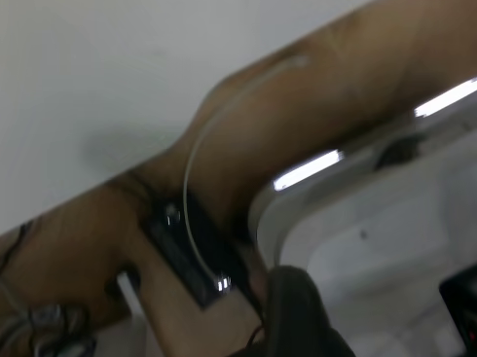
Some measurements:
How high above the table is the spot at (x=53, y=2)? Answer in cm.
Its height is 0.0 cm.
